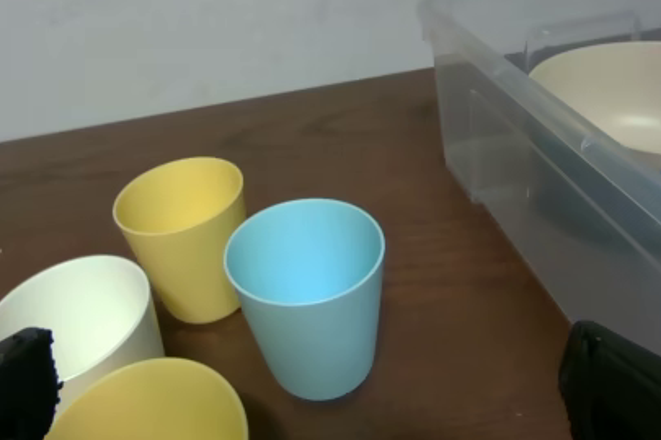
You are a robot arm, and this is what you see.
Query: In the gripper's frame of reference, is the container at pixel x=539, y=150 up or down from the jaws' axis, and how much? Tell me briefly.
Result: Shift 1.4 inches down.
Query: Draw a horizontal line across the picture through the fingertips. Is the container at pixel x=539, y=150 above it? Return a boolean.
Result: True.
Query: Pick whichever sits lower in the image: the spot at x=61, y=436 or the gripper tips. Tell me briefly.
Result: The spot at x=61, y=436 is lower in the image.
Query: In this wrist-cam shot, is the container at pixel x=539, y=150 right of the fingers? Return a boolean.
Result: True
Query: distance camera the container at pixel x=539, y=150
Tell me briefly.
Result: Depth: 10.2 inches.
